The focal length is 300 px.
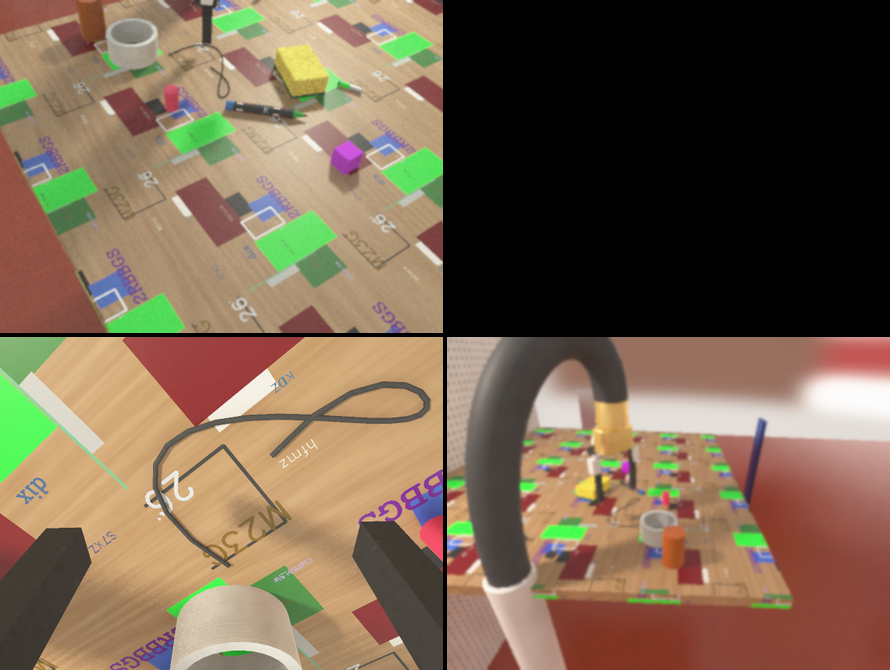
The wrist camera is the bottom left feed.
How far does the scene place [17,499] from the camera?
0.187 m

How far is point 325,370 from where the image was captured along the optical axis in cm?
15.4

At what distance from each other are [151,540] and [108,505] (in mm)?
36

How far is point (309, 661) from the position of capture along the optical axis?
0.887ft

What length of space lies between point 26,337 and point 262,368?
115 millimetres

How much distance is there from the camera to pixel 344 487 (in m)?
0.186

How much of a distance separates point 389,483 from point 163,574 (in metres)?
0.163

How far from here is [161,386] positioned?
157 millimetres

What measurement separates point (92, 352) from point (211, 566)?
147 mm

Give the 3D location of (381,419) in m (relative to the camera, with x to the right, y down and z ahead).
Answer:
(0.088, -0.046, 0.163)

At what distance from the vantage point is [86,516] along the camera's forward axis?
194 millimetres

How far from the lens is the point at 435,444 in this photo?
17.3 cm

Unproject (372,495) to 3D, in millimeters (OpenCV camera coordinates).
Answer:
(96, -5, 189)

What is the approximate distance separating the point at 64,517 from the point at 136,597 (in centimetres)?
7.9

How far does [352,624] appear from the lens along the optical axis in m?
0.247

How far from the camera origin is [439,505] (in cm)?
19.3

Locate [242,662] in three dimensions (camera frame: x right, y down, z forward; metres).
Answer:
(0.018, 0.136, 0.259)
